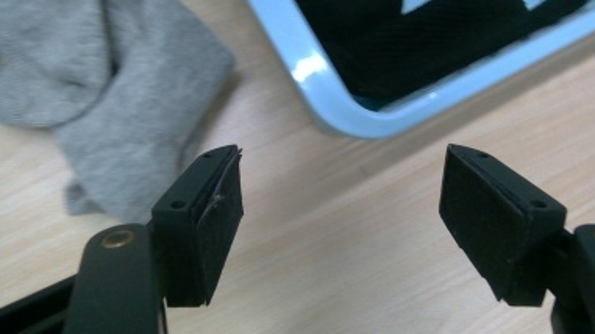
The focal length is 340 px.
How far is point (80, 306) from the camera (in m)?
0.049
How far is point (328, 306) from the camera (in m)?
0.168
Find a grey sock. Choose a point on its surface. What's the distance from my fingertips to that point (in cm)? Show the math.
Where the fingertips would meet: at (338, 169), depth ≈ 11.4 cm
Grey sock: at (128, 142), depth ≈ 12.8 cm
Forward = object depth - fingertip depth = 12.8 - 11.4 = 1.4 cm
Right of the fingertips ≈ -7.8 cm
Down from the fingertips ≈ -0.9 cm
Straight-line distance = √(forward² + right² + down²) = √(1.4² + (-7.8)² + (-0.9)²) = 8.0 cm
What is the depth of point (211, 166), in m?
0.085
